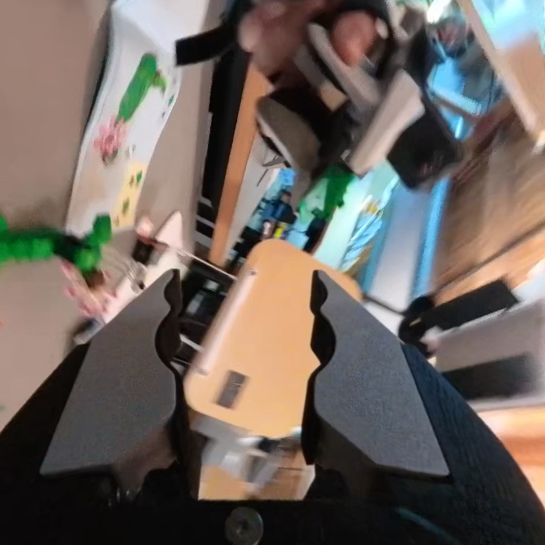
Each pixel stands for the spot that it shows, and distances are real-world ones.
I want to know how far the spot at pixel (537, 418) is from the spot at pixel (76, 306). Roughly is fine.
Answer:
approx. 364 cm
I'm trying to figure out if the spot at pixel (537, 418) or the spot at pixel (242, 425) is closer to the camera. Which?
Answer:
the spot at pixel (242, 425)
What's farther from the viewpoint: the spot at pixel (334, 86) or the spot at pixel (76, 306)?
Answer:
the spot at pixel (76, 306)
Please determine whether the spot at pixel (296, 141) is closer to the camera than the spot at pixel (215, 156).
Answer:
yes
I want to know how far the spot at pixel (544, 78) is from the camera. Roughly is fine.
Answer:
approx. 50 cm
